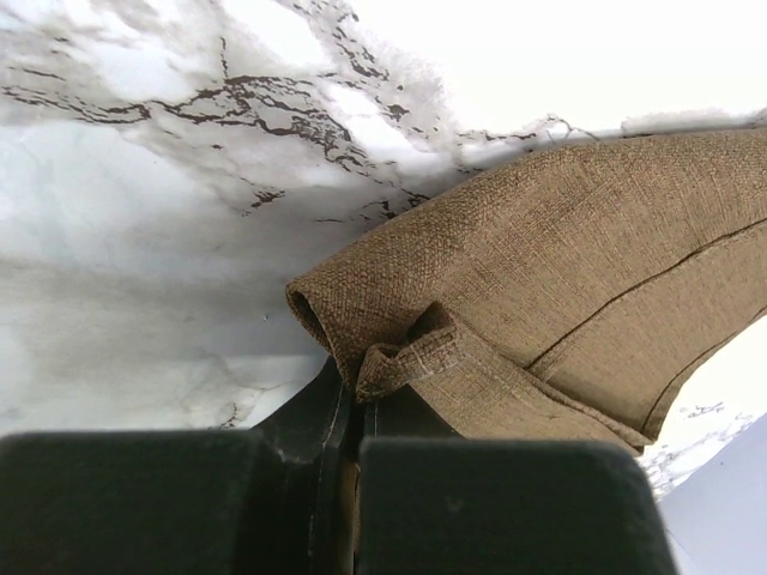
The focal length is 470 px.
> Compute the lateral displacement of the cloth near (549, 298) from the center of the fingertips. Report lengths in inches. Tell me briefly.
2.7 inches right or so.
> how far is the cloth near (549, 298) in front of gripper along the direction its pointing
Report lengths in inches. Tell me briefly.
The cloth near (549, 298): 1.2 inches.
